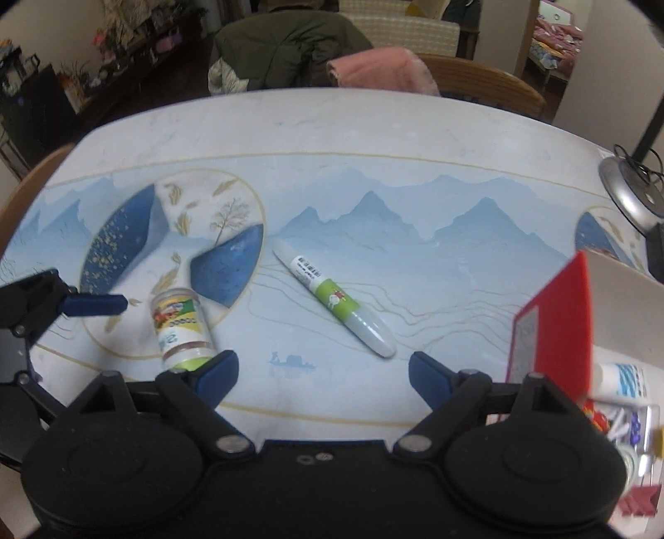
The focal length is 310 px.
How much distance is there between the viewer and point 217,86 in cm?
90.0

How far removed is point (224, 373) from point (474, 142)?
0.412 meters

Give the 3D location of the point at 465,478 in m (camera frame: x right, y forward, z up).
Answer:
(0.025, 0.043, -0.035)

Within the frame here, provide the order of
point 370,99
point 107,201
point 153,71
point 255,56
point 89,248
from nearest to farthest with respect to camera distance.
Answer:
point 89,248 < point 107,201 < point 370,99 < point 255,56 < point 153,71

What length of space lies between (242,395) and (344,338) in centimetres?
9.3

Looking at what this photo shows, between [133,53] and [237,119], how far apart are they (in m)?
3.189

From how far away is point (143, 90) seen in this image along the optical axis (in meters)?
2.254

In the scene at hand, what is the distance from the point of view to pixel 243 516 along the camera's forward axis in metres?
0.038

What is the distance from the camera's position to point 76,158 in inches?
17.51

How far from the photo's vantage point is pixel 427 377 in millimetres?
114

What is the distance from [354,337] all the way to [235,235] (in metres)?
0.158

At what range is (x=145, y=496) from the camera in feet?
0.118

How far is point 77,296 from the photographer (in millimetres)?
172

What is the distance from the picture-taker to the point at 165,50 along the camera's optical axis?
7.995 feet

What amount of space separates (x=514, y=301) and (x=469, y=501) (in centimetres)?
26.0

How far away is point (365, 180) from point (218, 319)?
212 millimetres

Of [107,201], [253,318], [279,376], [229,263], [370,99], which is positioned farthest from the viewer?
[370,99]

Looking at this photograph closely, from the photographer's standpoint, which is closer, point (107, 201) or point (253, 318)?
point (253, 318)

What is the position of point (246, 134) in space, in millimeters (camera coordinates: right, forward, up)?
(-110, 390, 209)

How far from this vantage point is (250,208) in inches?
12.54

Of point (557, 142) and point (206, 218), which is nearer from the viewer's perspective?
point (206, 218)

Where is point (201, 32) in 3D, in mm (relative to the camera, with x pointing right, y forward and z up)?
(-1660, 2876, 3383)
